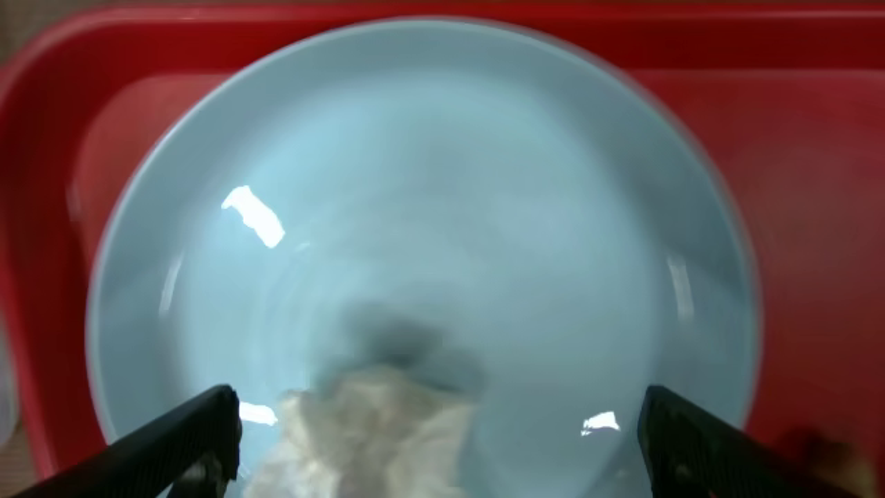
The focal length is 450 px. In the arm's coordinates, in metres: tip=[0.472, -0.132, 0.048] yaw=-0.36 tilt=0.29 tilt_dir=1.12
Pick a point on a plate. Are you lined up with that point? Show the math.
Plate: pixel (429, 202)
Where the gripper would land: (436, 329)
Gap right in the image ≈ -0.002 m
Gap up in the image ≈ 0.041 m
Image right, in the arm's axes = (cos(yaw), sin(yaw)) = (cos(-0.36), sin(-0.36)) = (0.936, -0.352)
Image up, in the arm's axes = (-sin(yaw), cos(yaw)) = (0.352, 0.936)
Move = gap right × image right + gap up × image up = -0.002 × (0.936, -0.352) + 0.041 × (0.352, 0.936) = (0.013, 0.039) m
New position = tip + move = (0.472, -0.132) + (0.013, 0.039) = (0.485, -0.093) m
Distance to move = √(0.013² + 0.039²) = 0.041 m
Lined up (within 0.02 m)? 0.041 ≥ 0.02, so no
